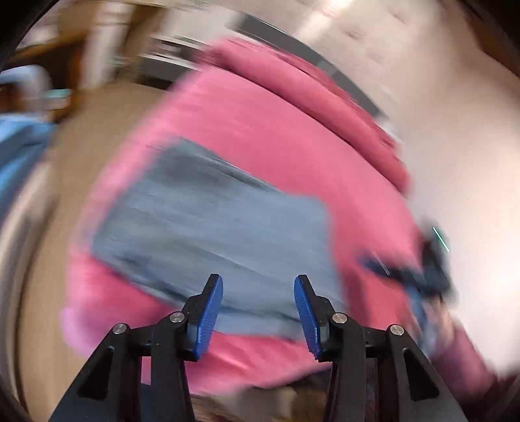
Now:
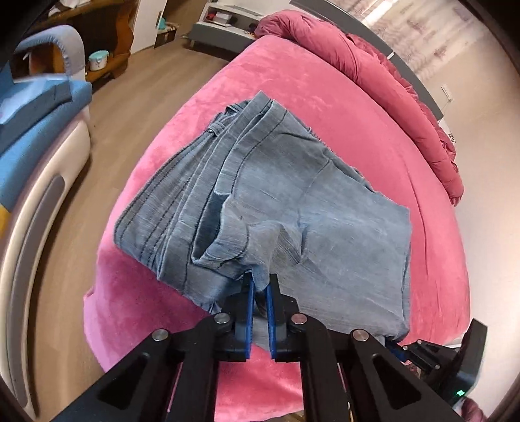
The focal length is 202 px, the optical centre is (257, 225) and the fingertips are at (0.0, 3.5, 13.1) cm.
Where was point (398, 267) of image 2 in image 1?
[318, 253]
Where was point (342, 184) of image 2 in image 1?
[251, 193]
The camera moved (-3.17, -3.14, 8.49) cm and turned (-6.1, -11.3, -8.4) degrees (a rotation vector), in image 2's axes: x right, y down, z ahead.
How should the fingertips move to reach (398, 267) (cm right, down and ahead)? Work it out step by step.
In image 1: (318, 253)
Lens distortion: too large to triangulate
Depth ≈ 21.4 cm
Right of the camera ≈ 18.6 cm
Down from the camera ≈ 5.6 cm
Offset = (right, down, depth) − fingertips = (18.6, 5.6, 21.4) − (0.0, 3.5, 13.1) = (18.6, 2.1, 8.3) cm
Is that point where the fingertips would close? no
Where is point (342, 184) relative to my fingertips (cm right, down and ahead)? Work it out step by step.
In image 1: (251, 193)
Lens distortion: too large to triangulate
Depth ≈ 21.7 cm
Right of the camera ≈ 10.0 cm
Down from the camera ≈ -4.8 cm
Offset = (right, down, depth) − fingertips = (10.0, -4.8, 21.7) − (0.0, 3.5, 13.1) = (10.0, -8.3, 8.6) cm
Is that point where the fingertips would close? no
